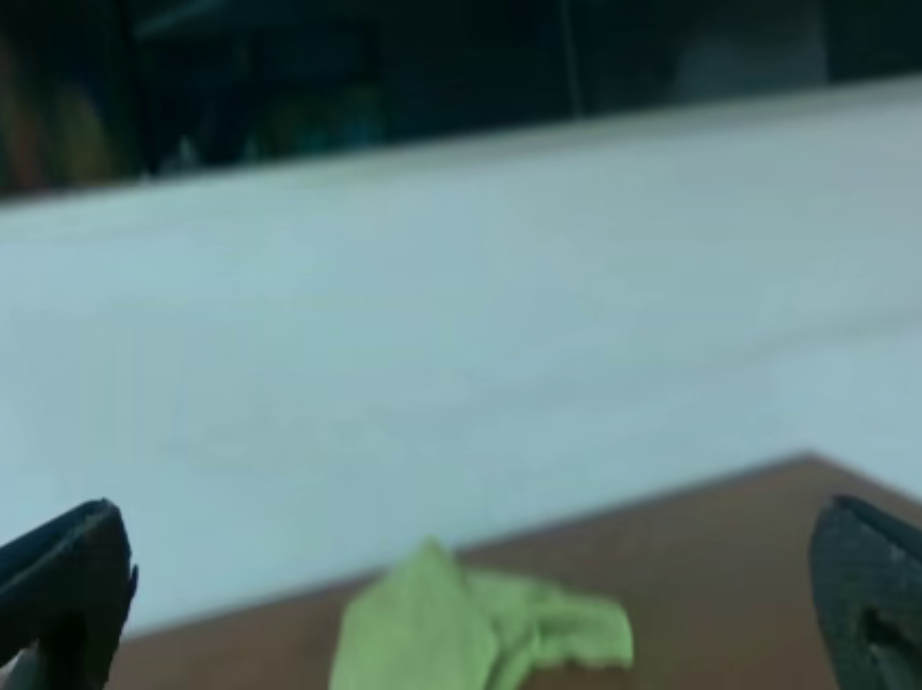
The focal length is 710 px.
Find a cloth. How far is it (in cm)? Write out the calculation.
Pixel: (450, 628)
Edge pixels: (343, 616), (625, 616)
Apparent size = 625 - 343 = 282 px
Actual size ~ 20.2 cm
Depth = focal length * actual size / apparent size = 710 * 20.2 / 282 = 50.9 cm
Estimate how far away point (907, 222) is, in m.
0.753
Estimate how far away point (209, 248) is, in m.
0.611
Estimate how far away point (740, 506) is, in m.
0.661
